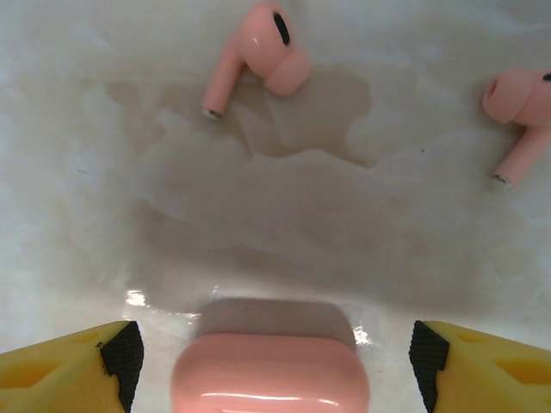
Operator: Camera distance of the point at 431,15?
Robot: 0.090 metres.
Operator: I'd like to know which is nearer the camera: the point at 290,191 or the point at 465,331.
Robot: The point at 465,331.
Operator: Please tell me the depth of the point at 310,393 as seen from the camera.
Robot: 0.094 metres.
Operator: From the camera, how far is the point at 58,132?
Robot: 0.101 metres.
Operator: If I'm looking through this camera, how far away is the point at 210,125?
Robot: 0.099 metres.
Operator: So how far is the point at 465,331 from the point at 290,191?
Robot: 0.058 metres.
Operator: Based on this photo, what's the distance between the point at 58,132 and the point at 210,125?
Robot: 0.047 metres.
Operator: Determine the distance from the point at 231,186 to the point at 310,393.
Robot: 0.063 metres.
